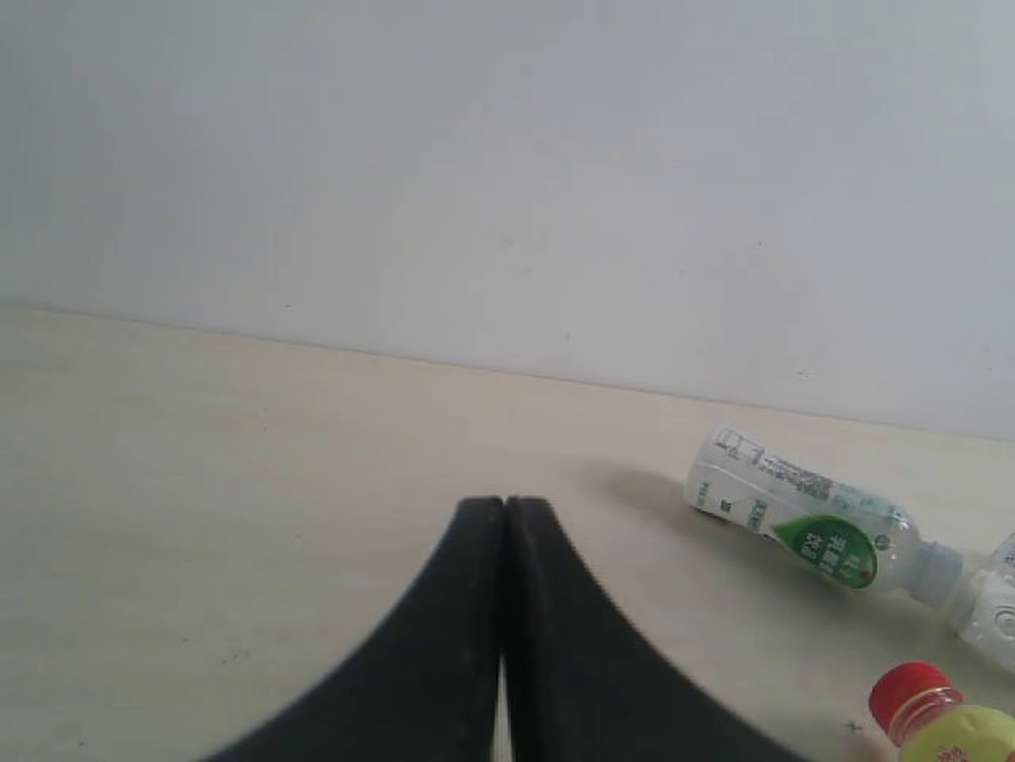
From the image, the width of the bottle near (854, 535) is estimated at 58 millimetres.
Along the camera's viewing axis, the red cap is 380 millimetres out.
